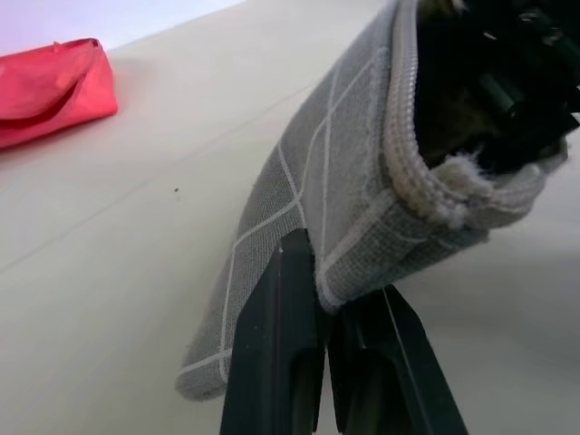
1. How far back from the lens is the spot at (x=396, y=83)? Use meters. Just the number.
0.062
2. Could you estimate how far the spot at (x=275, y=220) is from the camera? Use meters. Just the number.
0.118
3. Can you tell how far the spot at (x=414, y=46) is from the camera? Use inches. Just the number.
2.6
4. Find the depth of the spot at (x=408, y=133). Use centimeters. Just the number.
5.7
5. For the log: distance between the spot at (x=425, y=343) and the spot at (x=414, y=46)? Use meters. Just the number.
0.054
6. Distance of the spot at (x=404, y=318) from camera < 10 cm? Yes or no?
yes
